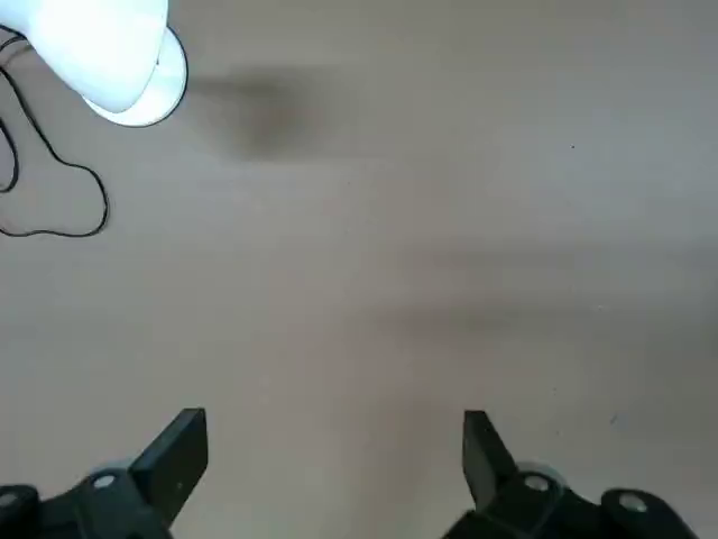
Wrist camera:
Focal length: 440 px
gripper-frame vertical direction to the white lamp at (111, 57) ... up
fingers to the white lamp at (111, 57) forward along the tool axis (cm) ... 14.8
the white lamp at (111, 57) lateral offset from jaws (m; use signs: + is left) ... +0.158
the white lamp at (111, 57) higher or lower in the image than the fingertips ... higher
